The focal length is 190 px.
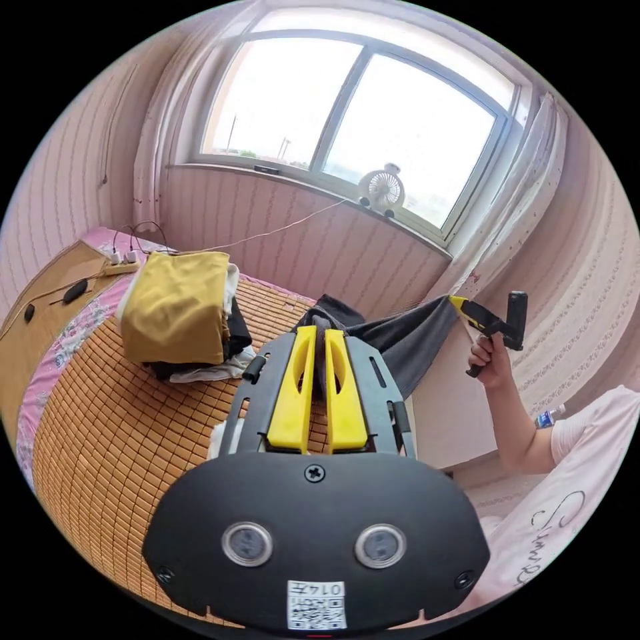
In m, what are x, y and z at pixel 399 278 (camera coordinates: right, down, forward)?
(0.574, -0.358, 1.290)

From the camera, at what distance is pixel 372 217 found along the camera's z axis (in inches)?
41.70

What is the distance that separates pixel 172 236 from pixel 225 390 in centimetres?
174.9

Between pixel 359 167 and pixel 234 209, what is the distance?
935 mm

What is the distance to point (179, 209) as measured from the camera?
113.7 cm

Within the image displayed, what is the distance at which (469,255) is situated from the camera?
3.107 ft

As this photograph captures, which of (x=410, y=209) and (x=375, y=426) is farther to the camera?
(x=410, y=209)

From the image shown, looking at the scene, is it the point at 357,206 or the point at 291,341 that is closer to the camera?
the point at 291,341

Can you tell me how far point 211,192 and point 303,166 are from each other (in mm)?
722

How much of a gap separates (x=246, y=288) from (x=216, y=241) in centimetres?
90.5

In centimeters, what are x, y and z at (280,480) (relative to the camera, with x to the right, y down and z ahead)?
(-1.2, 4.5, 4.3)

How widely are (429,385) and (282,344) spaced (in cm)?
147.6

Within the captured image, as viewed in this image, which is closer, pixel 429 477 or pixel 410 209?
pixel 429 477

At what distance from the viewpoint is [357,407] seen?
0.072 metres

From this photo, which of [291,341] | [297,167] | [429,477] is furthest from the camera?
[297,167]

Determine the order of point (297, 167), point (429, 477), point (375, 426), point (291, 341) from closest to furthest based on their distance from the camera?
point (429, 477) → point (375, 426) → point (291, 341) → point (297, 167)

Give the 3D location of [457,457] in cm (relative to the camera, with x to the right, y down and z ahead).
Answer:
(79.5, 77.0, 76.6)

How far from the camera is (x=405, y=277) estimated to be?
1279 millimetres

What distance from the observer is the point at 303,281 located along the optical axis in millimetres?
1448

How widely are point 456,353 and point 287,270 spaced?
138.5 centimetres

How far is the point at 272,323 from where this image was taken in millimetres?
720

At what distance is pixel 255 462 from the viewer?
47 millimetres

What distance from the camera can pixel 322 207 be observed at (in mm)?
1071
